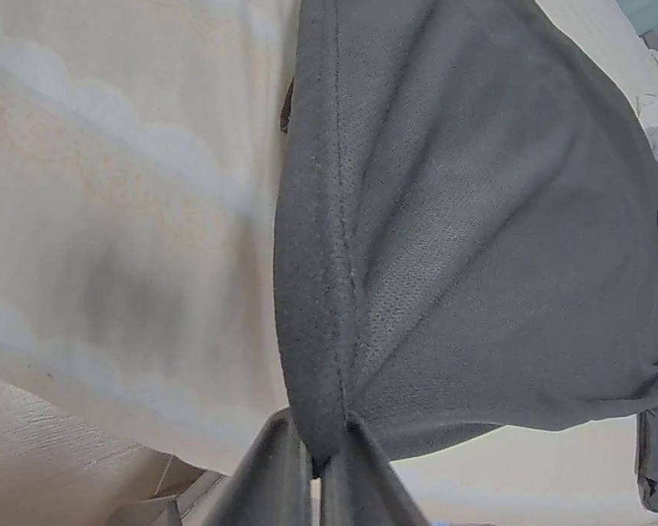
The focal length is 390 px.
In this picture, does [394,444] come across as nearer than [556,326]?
Yes

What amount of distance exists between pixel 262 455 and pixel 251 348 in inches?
2.27

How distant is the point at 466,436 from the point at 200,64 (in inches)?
7.75

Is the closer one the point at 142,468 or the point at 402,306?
the point at 402,306

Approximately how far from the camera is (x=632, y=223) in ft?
1.16

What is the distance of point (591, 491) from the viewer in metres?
0.25

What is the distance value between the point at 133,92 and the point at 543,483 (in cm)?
29.8

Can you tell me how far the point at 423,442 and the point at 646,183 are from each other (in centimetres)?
48.1

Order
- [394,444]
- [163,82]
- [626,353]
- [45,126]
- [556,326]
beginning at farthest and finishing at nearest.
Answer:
[626,353] > [556,326] > [394,444] > [163,82] > [45,126]

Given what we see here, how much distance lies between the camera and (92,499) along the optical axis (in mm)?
417

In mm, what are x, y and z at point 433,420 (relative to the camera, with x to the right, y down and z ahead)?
(43, 66, 159)

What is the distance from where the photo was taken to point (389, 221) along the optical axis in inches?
6.42

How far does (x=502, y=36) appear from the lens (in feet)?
0.86

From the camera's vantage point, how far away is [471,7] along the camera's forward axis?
0.802 feet

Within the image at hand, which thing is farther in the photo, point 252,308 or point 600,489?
point 600,489

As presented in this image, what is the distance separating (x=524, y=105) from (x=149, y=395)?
0.28 m

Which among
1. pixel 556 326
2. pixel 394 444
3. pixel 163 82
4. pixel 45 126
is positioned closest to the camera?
pixel 45 126

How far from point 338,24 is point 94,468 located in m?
0.55

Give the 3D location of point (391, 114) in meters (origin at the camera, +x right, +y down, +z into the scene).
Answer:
(0.029, -0.068, 0.173)

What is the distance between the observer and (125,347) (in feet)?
0.36

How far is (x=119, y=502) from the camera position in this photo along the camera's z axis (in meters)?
0.43

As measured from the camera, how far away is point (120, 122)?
0.367ft

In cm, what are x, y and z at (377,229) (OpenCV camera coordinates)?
(2.0, -1.4, 15.9)
